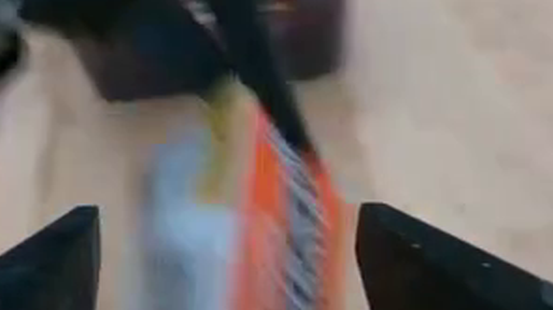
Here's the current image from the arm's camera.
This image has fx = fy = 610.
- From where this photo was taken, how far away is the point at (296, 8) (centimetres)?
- 36.2 centimetres
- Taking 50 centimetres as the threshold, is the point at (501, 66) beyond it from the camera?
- no
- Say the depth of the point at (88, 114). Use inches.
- 15.5 inches
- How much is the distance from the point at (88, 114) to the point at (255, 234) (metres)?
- 0.288 metres
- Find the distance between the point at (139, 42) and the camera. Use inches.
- 5.9 inches
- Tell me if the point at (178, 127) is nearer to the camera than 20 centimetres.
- no
